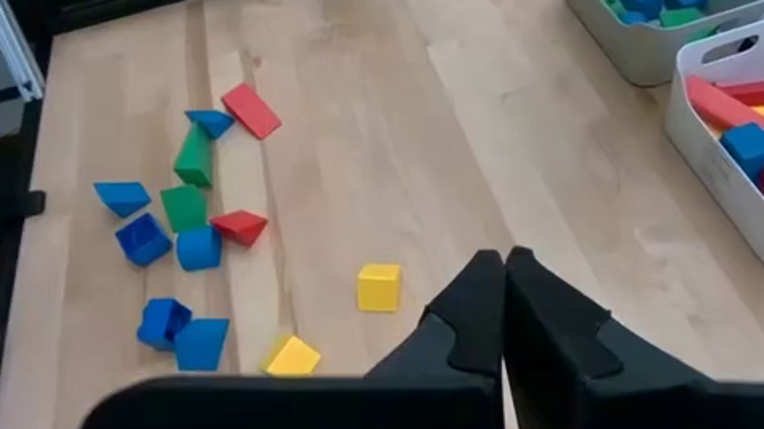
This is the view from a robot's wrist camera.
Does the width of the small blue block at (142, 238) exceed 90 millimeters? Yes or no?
No.
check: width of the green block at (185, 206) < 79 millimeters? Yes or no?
Yes.
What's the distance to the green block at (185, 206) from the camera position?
458 millimeters.
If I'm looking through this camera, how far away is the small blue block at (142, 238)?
441 millimeters.
